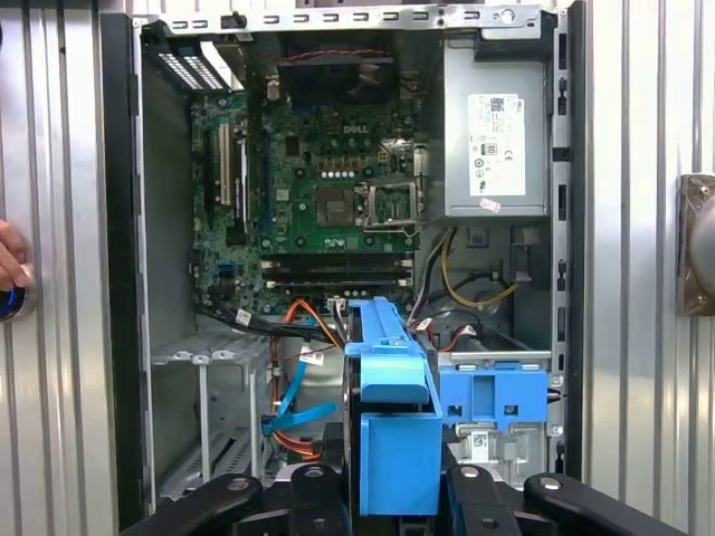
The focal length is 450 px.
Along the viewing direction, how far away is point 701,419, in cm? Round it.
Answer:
51
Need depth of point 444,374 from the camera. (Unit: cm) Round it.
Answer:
34
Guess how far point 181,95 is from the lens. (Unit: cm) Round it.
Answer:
47
